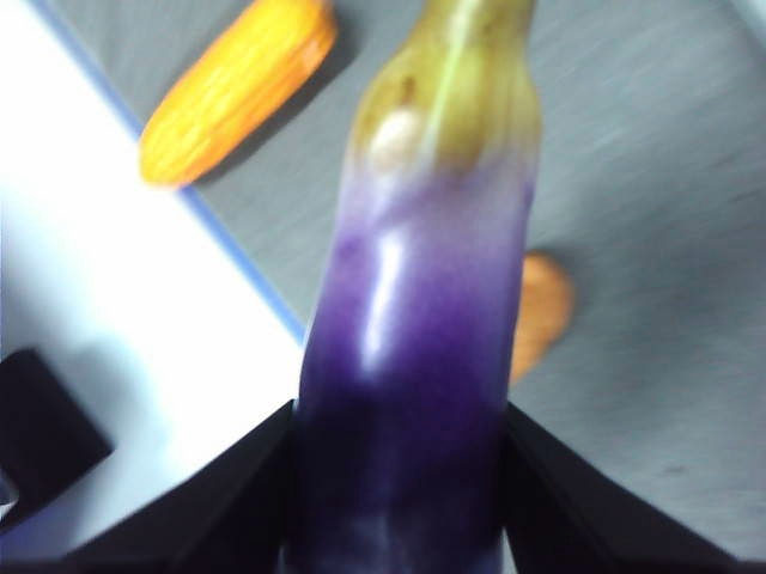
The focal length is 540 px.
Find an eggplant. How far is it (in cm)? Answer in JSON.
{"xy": [407, 311], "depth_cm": 8.3}
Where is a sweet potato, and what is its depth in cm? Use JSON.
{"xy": [541, 311], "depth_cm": 29.8}
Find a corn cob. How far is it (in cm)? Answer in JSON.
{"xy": [233, 90], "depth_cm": 28.9}
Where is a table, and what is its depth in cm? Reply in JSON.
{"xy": [646, 179], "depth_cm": 31.8}
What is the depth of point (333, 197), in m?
0.327
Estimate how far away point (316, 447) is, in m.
0.088
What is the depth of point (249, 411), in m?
0.334
